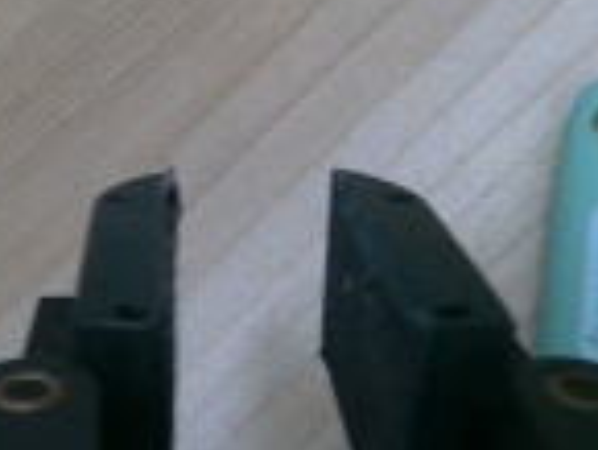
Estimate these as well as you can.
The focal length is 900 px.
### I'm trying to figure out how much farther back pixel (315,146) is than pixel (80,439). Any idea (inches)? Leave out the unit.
3.7

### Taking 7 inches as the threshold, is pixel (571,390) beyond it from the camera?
nope

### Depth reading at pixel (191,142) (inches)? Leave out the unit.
6.4

